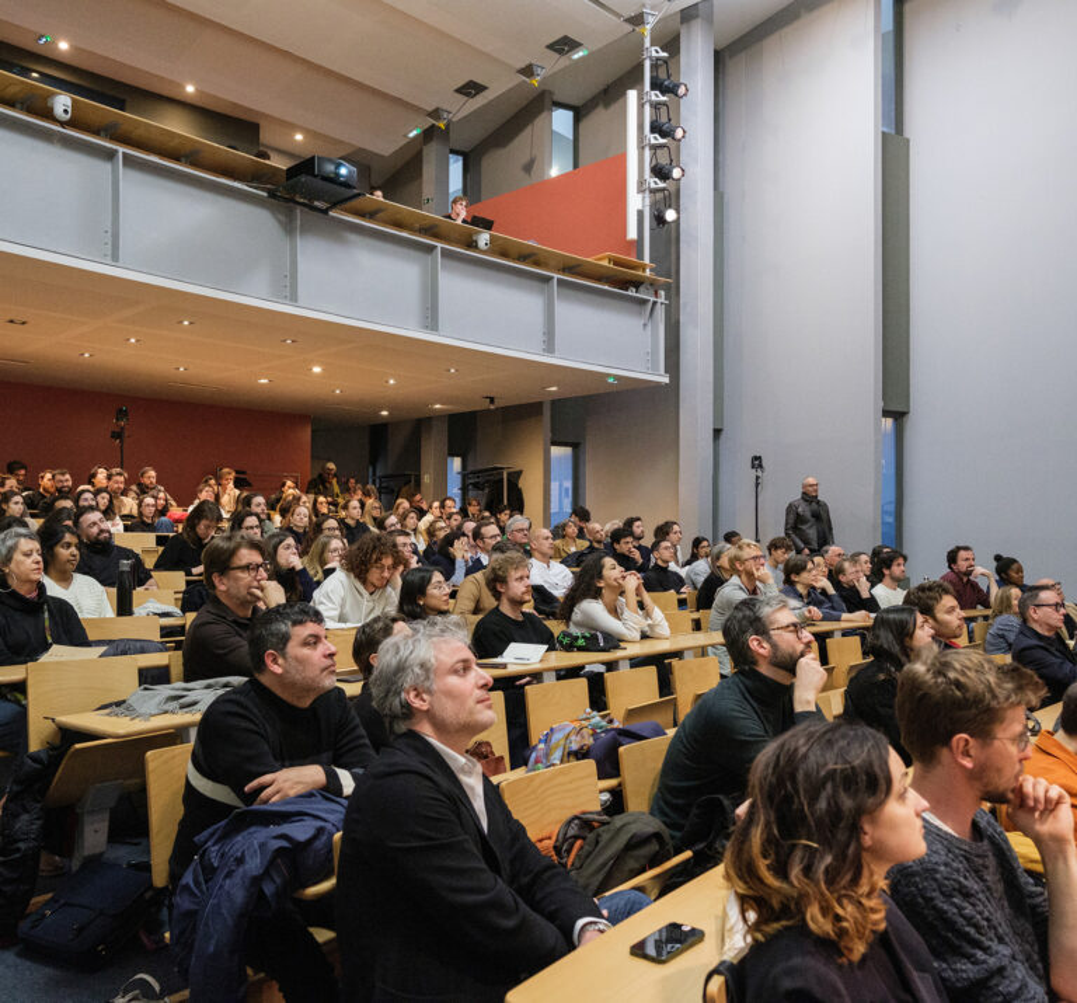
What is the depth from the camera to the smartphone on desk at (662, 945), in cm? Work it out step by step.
Edges: (629, 952), (704, 933)
True size across the line of sight ≈ 14.0 cm
Size in the image = √((704 - 629)² + (952 - 933)²) = 77 px
Focal length ≈ 870 px
Distance = focal length · true size / size in the image = 870 · 14.0 / 77 = 158.2 cm
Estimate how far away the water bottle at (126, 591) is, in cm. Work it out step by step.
Edges: (124, 559), (124, 616)
True size across the line of sight ≈ 32.1 cm
Size in the image = 616 - 559 = 57 px
Distance = focal length · true size / size in the image = 870 · 32.1 / 57 = 489.9 cm
